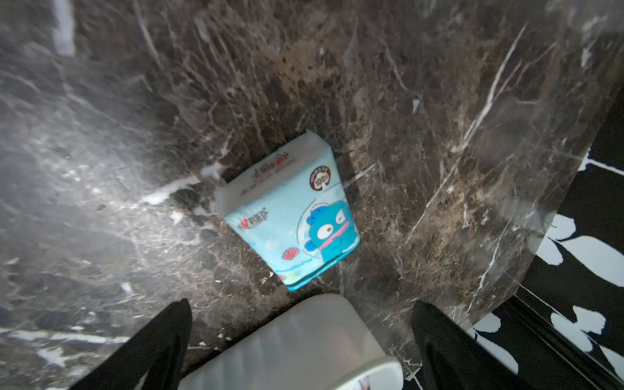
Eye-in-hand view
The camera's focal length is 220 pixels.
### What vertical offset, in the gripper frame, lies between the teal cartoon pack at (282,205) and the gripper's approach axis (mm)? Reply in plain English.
From the hand camera's perspective, the teal cartoon pack at (282,205) is offset from the gripper centerline by 41 mm up.

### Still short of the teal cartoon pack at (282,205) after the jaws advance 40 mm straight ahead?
nope

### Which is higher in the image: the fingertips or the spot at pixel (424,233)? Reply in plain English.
In the image, the spot at pixel (424,233) appears higher than the fingertips.

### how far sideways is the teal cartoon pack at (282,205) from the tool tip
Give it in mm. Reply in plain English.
The sideways correction needed to align the end effector with the teal cartoon pack at (282,205) is 10 mm left.

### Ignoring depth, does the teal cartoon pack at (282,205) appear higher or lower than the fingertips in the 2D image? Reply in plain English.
The teal cartoon pack at (282,205) is higher in the 2D image.

